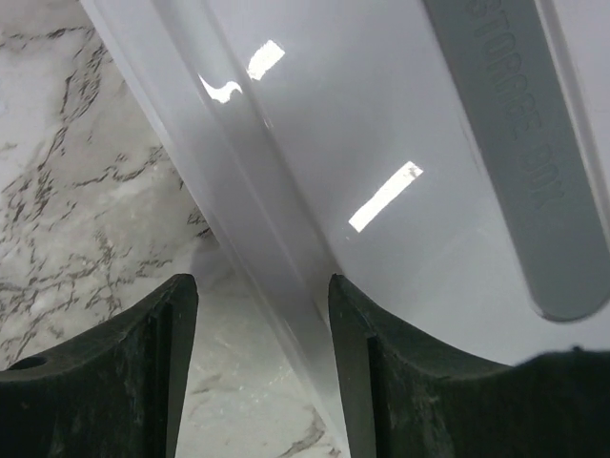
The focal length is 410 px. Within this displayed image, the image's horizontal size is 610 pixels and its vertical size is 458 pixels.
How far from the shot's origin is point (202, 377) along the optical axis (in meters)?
0.17

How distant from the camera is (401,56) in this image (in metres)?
0.14

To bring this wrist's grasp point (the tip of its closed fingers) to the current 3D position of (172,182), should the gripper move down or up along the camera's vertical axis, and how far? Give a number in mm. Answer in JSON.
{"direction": "up", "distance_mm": 36}

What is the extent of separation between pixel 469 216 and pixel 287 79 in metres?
0.08

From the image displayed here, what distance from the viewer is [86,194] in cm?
14.4

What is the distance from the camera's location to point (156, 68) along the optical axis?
0.445 feet

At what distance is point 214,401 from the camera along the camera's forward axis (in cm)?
17.1

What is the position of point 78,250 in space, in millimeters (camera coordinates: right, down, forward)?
(-84, 8, 148)

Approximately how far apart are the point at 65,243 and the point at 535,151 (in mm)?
176

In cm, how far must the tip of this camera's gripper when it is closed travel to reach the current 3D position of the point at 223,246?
2.1

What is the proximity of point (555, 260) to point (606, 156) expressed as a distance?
4.2cm

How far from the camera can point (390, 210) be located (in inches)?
6.17

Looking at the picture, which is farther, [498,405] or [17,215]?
[17,215]

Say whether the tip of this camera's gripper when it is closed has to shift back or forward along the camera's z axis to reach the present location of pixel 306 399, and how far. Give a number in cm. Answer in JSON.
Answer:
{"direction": "forward", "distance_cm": 2.7}

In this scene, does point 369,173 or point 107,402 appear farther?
point 369,173

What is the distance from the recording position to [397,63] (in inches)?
5.66

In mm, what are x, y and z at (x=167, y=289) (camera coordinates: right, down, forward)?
(-42, 18, 122)

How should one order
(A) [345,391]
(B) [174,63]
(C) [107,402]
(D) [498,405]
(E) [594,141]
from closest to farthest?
1. (D) [498,405]
2. (C) [107,402]
3. (A) [345,391]
4. (B) [174,63]
5. (E) [594,141]

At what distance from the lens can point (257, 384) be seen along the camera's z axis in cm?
17.1

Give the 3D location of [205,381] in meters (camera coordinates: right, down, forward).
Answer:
(-0.041, 0.063, 0.168)

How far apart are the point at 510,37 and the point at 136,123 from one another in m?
0.13

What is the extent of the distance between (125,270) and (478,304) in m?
0.14

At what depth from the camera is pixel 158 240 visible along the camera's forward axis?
5.95 inches

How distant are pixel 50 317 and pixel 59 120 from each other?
0.246 feet

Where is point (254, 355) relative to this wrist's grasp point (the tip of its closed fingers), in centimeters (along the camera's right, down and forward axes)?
(-0.5, 3.2, 2.0)

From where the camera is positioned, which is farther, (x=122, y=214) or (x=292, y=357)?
(x=292, y=357)

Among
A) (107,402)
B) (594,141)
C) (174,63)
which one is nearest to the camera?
(107,402)
